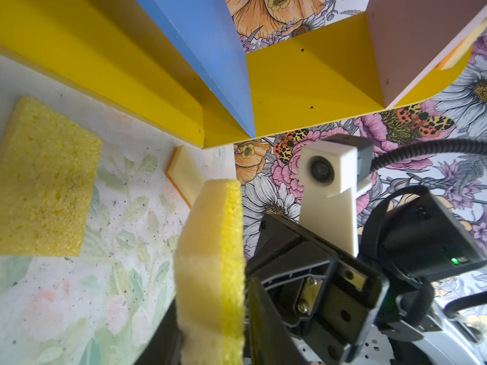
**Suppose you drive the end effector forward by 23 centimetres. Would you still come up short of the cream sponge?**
yes

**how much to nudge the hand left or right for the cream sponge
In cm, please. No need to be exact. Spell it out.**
seven centimetres left

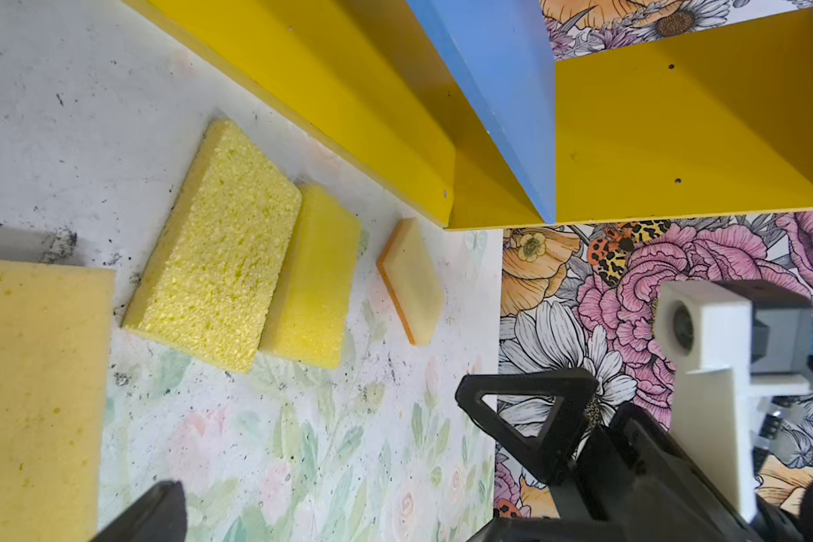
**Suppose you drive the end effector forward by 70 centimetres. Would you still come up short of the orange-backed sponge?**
no

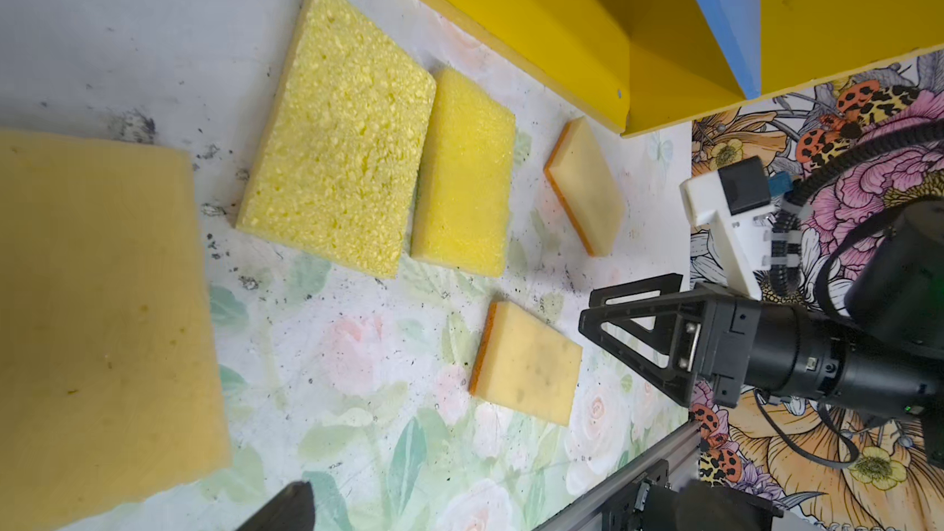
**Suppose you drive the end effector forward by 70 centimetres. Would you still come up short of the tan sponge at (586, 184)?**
no

